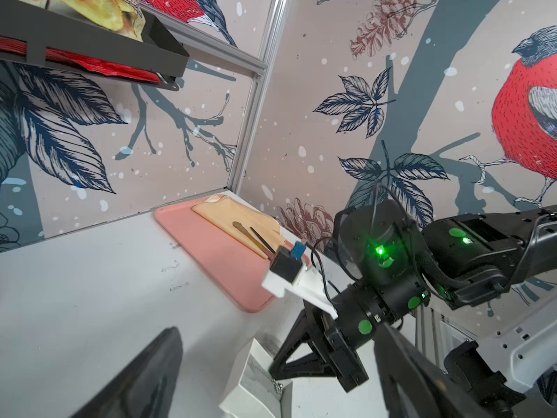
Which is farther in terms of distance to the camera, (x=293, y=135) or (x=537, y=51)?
(x=293, y=135)

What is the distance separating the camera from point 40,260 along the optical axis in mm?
418

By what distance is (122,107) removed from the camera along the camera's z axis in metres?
0.504

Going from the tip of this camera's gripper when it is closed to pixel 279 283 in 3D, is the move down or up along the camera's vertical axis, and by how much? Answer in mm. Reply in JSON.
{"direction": "down", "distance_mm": 30}

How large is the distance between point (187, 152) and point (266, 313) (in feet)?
1.602

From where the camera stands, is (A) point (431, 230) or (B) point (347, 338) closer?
(B) point (347, 338)

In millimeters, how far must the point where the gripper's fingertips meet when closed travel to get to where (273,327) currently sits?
413

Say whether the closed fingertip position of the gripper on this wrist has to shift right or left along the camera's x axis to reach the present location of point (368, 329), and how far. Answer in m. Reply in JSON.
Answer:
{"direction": "right", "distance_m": 0.099}

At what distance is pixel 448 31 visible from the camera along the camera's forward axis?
1.730ft

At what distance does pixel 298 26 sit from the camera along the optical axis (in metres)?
0.692

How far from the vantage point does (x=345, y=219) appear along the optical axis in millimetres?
269

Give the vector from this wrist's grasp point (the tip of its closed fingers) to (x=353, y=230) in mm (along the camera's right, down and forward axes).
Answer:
(81, -27, 157)

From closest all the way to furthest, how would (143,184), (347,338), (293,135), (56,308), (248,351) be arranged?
1. (347,338)
2. (248,351)
3. (56,308)
4. (143,184)
5. (293,135)

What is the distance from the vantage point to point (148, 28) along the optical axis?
16.45 inches

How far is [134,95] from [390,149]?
646mm

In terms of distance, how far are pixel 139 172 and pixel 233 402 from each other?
1.812 ft

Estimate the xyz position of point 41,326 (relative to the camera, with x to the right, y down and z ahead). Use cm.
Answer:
(-34.2, 15.9, 33.9)

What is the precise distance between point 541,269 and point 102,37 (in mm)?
552

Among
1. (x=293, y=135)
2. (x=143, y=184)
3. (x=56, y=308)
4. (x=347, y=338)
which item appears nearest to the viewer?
(x=347, y=338)

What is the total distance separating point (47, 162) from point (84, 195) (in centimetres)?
9.6

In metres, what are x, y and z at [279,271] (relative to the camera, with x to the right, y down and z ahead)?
(0.001, 0.066, 0.268)

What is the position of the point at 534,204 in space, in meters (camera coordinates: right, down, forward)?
(0.580, -0.010, 0.533)

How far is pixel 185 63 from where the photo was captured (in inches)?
15.44

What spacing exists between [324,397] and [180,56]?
1.893 feet

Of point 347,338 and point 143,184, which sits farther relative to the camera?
point 143,184

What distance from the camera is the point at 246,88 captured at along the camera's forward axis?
0.779m

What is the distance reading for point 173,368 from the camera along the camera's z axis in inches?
3.56
